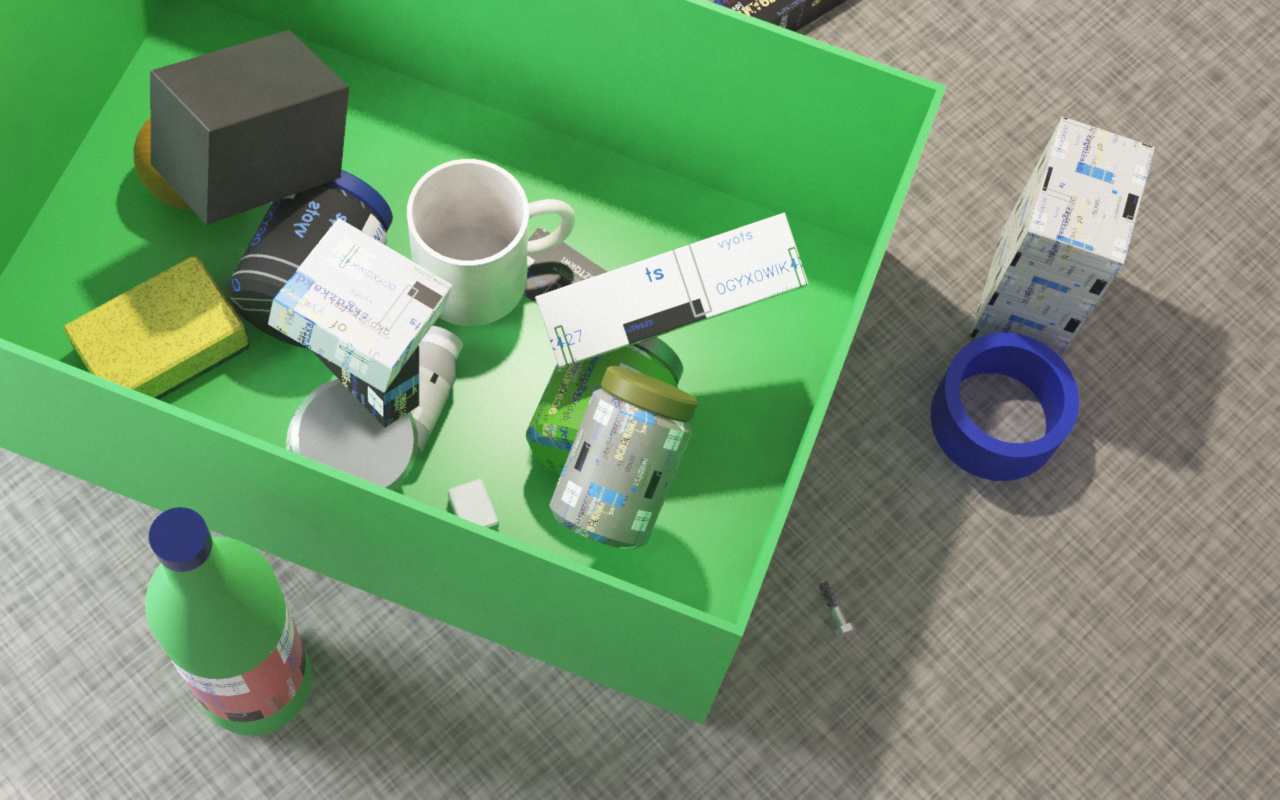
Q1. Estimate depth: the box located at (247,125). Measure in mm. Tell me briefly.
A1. Maybe 1144 mm.

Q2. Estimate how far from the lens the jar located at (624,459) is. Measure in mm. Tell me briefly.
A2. Its depth is about 1112 mm.

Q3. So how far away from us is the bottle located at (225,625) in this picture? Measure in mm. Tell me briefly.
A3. It's about 985 mm away.

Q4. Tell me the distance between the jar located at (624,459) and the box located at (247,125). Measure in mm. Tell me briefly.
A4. Looks like 328 mm.

